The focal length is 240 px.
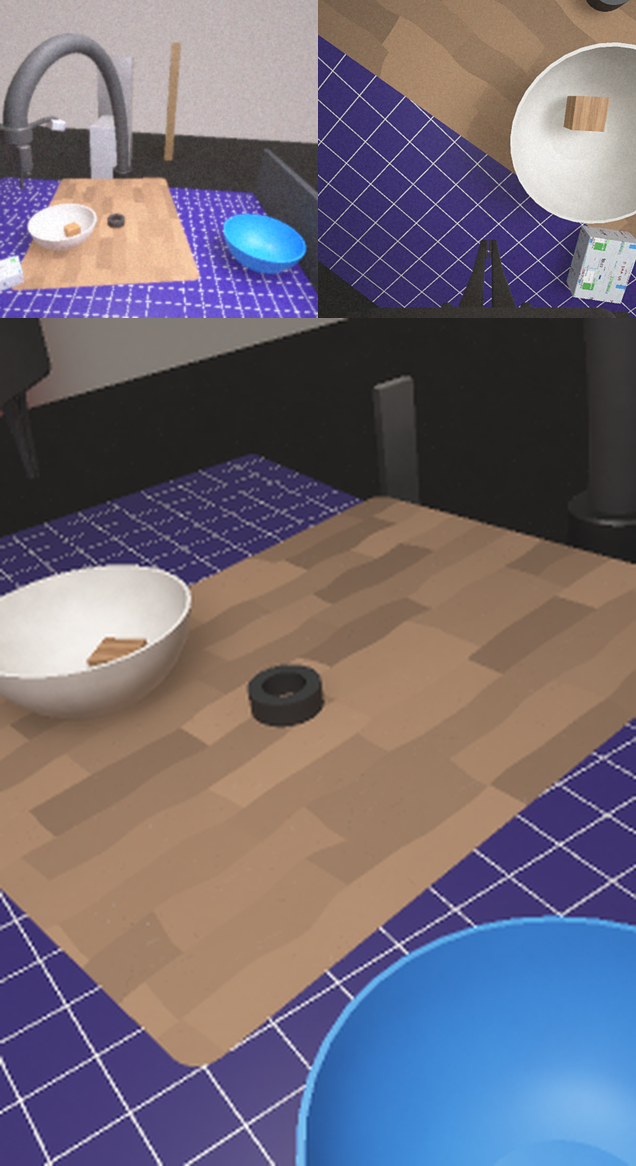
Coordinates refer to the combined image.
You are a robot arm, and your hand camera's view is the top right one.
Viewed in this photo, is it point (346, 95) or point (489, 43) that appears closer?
point (489, 43)

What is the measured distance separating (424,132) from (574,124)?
0.173 meters

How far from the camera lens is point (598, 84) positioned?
0.250m

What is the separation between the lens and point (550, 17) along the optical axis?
25.0 centimetres

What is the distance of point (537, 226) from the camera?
0.312 metres

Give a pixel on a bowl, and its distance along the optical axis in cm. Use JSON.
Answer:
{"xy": [615, 155], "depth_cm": 27.1}

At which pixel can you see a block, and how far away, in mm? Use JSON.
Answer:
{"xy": [586, 113], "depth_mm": 237}

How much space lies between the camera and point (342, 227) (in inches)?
13.03

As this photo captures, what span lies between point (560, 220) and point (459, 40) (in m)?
0.255

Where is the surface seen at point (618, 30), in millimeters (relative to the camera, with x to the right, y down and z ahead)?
(154, -140, 249)

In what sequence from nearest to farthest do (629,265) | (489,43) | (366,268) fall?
(489,43)
(629,265)
(366,268)

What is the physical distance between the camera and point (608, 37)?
0.251 meters

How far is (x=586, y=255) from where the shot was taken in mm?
286

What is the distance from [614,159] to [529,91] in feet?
0.476

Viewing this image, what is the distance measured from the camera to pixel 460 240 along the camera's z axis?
32.5 cm

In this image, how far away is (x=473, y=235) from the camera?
0.322m

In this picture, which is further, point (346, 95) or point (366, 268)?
point (366, 268)

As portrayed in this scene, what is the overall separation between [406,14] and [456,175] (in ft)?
0.625

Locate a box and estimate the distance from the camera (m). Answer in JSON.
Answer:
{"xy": [602, 263], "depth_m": 0.287}

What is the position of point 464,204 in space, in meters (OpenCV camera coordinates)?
(-0.016, 0.059, 0.311)
